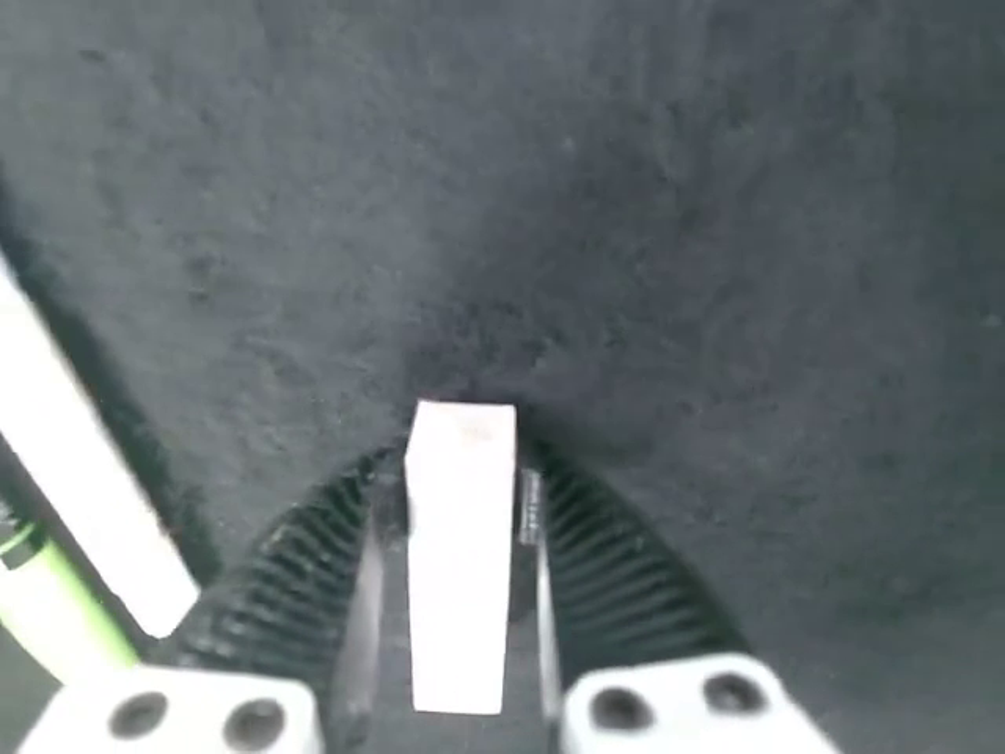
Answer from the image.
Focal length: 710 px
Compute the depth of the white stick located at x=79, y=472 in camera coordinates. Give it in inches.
4.8 inches
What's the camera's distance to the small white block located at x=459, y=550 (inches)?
4.8 inches
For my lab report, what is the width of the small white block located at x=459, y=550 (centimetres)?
1.8 centimetres
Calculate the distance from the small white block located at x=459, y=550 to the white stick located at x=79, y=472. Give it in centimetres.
6.6 centimetres
